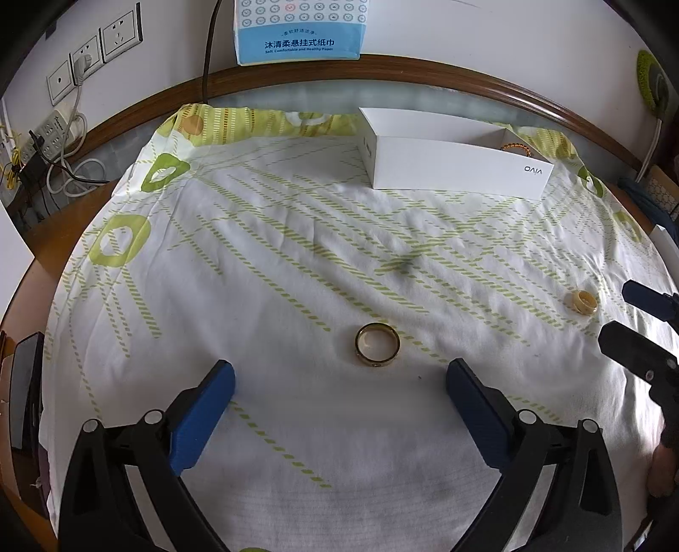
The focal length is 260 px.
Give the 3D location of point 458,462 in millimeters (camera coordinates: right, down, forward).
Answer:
(51, 75, 86)

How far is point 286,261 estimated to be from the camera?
0.15 meters

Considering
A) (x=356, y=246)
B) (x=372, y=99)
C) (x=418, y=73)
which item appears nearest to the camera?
(x=356, y=246)

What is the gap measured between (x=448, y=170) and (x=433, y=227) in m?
0.06

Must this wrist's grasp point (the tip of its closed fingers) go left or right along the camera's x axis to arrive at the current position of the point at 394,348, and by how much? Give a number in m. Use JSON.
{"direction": "right", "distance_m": 0.026}

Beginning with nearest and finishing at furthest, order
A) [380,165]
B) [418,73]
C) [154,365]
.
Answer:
[154,365] < [380,165] < [418,73]

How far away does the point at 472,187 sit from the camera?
0.20 metres

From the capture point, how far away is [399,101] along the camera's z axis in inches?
12.46

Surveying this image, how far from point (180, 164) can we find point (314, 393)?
285 mm

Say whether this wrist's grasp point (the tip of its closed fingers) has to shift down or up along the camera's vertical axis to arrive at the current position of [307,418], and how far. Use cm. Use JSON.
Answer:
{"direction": "down", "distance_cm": 2.1}

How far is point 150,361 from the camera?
0.11m

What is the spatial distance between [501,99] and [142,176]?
503 mm

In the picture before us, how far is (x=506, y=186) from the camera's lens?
0.20 m

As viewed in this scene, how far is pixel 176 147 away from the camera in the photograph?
0.762ft

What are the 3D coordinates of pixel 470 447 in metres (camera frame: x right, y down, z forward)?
(0.058, 0.070, 0.089)

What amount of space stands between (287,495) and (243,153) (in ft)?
0.99

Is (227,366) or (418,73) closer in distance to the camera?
(227,366)

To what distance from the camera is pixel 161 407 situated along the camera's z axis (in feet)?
0.32

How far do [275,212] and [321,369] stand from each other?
120 millimetres

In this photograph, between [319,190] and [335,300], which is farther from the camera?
[319,190]

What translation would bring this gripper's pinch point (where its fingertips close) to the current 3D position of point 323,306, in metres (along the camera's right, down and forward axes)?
(-0.009, -0.026, 0.004)

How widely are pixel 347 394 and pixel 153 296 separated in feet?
0.44

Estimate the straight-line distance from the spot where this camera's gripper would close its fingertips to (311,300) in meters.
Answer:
0.03

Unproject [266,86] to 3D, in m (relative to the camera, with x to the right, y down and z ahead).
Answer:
(-0.099, -0.271, 0.262)

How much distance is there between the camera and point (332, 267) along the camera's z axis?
5.92 inches

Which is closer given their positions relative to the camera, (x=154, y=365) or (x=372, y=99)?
(x=154, y=365)

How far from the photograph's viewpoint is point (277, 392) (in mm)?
108
